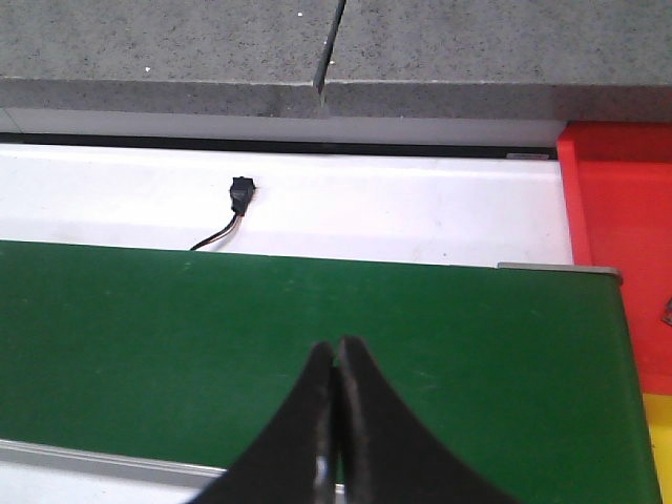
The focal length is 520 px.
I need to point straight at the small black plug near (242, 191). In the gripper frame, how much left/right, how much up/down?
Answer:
Left 94 millimetres / down 62 millimetres.
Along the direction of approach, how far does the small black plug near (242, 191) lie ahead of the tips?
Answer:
390 millimetres.
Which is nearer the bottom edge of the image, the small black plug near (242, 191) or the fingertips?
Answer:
The fingertips.
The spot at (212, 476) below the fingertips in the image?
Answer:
Yes.
